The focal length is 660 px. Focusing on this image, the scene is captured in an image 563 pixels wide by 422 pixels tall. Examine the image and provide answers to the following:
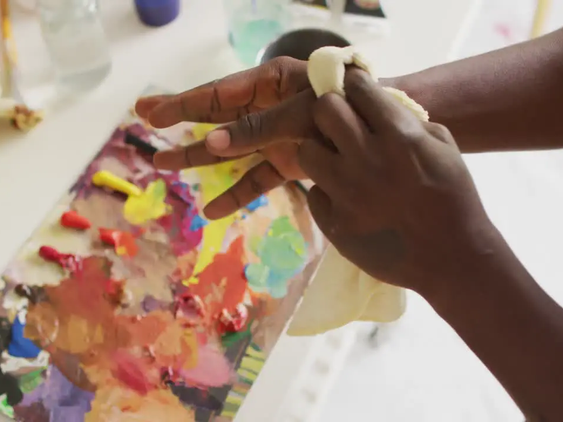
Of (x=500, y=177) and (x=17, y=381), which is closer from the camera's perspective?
(x=17, y=381)

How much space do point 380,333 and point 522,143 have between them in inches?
20.3

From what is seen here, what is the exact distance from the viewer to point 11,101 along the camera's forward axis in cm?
69

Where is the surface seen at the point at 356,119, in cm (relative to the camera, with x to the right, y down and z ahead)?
(5, -6, 42)

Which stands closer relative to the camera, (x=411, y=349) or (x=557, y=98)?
(x=557, y=98)

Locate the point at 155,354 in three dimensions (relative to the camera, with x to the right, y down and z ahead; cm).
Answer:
(-11, 12, 57)

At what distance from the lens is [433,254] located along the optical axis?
1.34 ft

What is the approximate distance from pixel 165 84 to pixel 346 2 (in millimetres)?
245

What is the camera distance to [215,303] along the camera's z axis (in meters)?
0.60

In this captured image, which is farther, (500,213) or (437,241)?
(500,213)

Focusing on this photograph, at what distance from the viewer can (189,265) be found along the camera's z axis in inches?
24.2

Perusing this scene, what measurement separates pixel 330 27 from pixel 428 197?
17.6 inches

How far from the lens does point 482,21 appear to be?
4.54 ft

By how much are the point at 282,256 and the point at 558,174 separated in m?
0.79

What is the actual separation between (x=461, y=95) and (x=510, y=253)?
7.5 inches

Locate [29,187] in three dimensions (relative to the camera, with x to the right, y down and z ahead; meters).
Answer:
(-0.25, -0.02, 0.66)

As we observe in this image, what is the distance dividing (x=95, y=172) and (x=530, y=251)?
0.78m

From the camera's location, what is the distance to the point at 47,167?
674mm

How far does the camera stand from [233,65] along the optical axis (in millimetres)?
759

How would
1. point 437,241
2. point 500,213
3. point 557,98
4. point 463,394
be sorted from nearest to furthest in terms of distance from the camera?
1. point 437,241
2. point 557,98
3. point 463,394
4. point 500,213

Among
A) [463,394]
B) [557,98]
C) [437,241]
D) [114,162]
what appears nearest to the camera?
[437,241]

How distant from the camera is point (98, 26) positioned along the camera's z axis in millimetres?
731

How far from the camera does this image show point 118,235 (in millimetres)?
628
